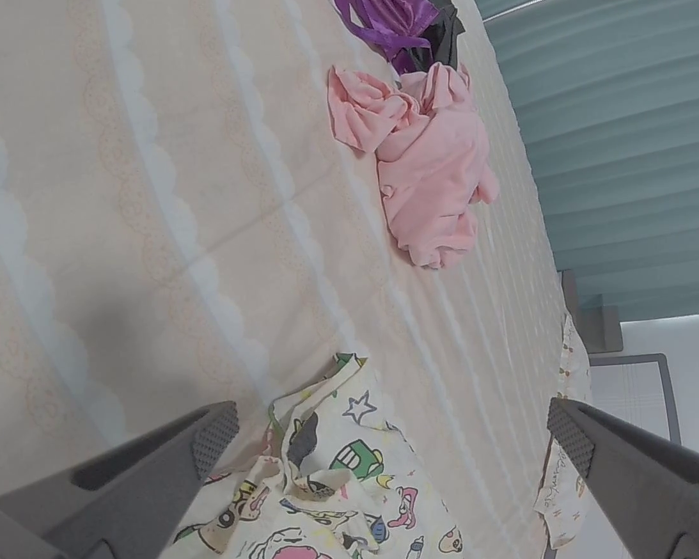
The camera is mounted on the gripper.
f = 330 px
What is the depth value of the spot at pixel column 356, row 474? Tell me briefly.
198 millimeters.

What is the depth value of the spot at pixel column 162, row 190? Tell me briefly.
155 millimeters.

What is the depth value of the spot at pixel column 655, row 349? Tell me briefly.
1185 millimeters.

What is the depth value of the spot at pixel column 403, row 529? Tell me briefly.
267 millimeters.

What is the depth value of the spot at pixel column 433, row 227? Tell me briefly.
279 millimeters.

What is the depth value of the spot at pixel column 588, row 2? Tell me briefly.
804 millimeters.

